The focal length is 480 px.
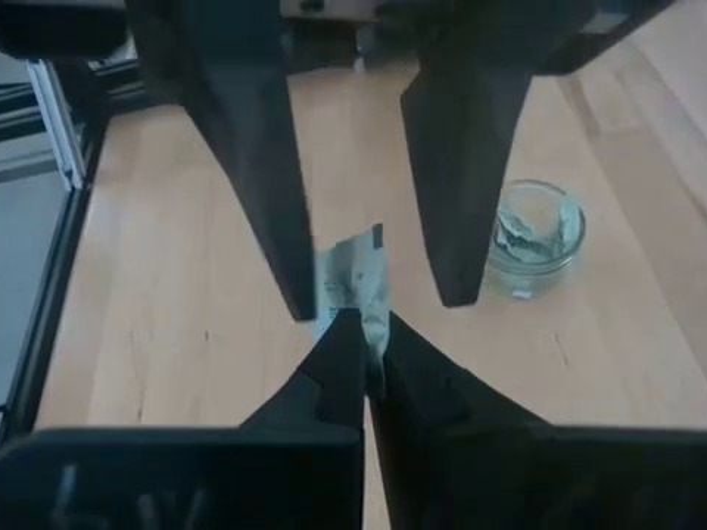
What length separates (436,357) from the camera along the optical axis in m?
0.082

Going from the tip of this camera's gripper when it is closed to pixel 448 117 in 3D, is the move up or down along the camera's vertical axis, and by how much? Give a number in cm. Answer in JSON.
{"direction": "up", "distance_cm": 5.5}

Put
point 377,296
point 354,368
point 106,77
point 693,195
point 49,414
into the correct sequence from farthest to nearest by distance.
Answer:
point 106,77
point 693,195
point 49,414
point 377,296
point 354,368

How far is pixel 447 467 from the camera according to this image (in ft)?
0.175

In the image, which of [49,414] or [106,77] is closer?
[49,414]

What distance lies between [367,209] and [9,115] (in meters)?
0.441

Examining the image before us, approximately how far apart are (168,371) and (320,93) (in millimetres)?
309

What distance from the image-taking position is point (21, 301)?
15.34 inches

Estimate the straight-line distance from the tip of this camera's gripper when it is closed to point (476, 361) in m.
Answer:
0.231

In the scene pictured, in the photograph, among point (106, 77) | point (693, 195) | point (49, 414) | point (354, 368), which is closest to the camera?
point (354, 368)

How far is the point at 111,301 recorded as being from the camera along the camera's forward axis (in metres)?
0.382

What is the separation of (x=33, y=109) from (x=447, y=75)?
1.847 feet

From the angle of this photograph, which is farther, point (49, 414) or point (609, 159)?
point (609, 159)

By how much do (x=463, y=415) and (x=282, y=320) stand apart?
299 mm

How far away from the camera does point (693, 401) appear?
0.296 metres

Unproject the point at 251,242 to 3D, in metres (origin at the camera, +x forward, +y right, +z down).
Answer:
(0.395, -0.087, -0.019)

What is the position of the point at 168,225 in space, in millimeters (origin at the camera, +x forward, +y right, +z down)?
(417, -169, -36)

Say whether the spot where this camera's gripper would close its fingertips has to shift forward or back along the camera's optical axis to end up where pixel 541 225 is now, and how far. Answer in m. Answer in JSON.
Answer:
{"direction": "forward", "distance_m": 0.210}

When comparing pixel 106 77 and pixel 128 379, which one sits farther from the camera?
pixel 106 77

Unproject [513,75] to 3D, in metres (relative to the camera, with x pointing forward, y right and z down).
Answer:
(0.108, 0.035, -0.042)

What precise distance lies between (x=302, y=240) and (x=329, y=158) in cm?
34.6

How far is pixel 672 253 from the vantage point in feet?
1.131

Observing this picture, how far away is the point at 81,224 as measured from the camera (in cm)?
43.6

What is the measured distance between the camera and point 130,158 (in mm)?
470

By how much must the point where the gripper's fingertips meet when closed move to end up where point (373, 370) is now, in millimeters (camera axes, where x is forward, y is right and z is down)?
(-26, 3, 1)

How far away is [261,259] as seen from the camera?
38.5 cm

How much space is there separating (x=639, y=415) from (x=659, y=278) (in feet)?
0.320
